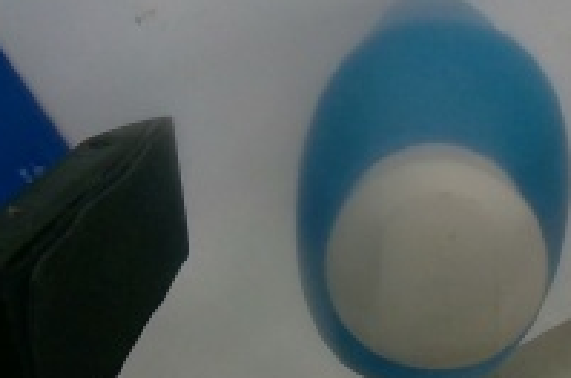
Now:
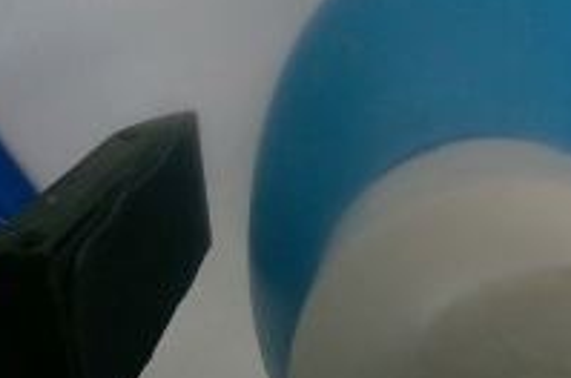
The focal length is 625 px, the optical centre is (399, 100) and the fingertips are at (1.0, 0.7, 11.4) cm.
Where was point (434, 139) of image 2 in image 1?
[411, 144]
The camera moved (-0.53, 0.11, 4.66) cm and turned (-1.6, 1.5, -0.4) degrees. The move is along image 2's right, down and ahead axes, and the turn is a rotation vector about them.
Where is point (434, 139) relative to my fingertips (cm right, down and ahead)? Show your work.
Match in image 1: (411, 144)
Lens distortion: small
Corrected for the turn = (411, 144) rotated by (1.6, -1.5, 0.4) degrees = (394, 127)
Parallax in x = 394 - 434 = -40 px
Pixels from centre = 394 - 399 = -5 px
Depth = (focal length * move right - pixels from centre * move ahead) / parallax = (625 * (-0.53) - (-5) * 4.66) / (-40) = (-331.25 - (-23.3)) / (-40) = -307.95 / (-40) = 7.7 cm
Right of the camera = (x - centre x) * depth / focal length = (434 - 399) * 7.7 / 625 = 0.4 cm
Down from the camera = (y - centre y) * depth / focal length = (139 - 100) * 7.7 / 625 = 0.5 cm
From the fingertips = (right, down, depth) - fingertips = (0.4, 0.5, 7.7) - (1.0, 0.7, 11.4) = (-0.6, -0.2, -3.7) cm
Between the fingers? maybe
